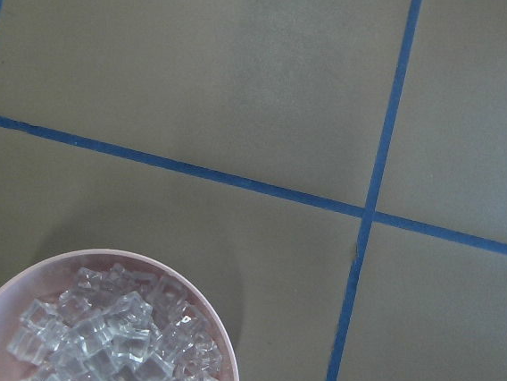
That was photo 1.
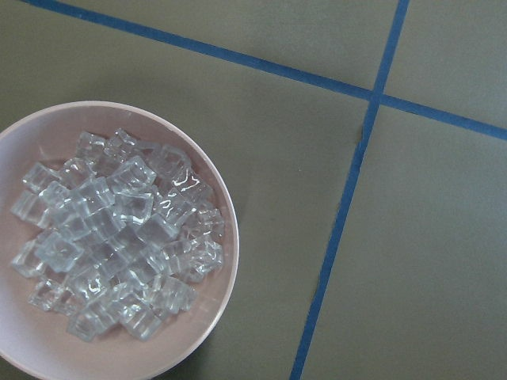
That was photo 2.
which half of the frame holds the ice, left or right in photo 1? left
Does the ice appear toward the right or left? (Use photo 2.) left
